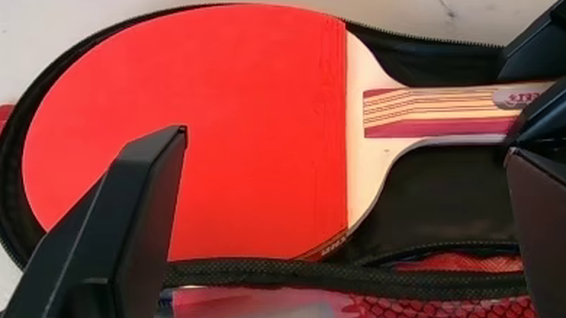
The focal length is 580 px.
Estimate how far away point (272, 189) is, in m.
0.233
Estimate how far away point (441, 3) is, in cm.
31.8
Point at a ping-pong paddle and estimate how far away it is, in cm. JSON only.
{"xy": [290, 111], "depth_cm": 25.6}
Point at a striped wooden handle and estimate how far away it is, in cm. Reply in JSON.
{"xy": [396, 112], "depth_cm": 24.8}
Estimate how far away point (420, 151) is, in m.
0.252
